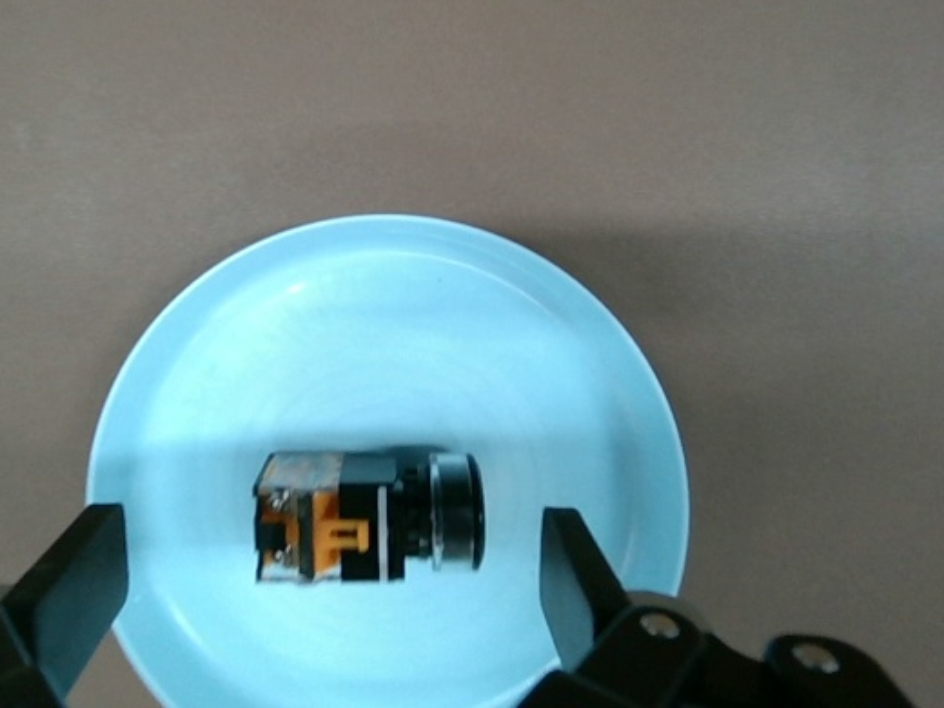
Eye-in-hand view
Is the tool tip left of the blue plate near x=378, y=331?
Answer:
Yes.
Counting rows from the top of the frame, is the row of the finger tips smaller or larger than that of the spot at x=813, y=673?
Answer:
Smaller.
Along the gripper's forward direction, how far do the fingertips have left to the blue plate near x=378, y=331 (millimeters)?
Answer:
Approximately 67 mm.
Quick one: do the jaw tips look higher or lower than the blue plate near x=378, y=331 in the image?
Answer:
Lower.
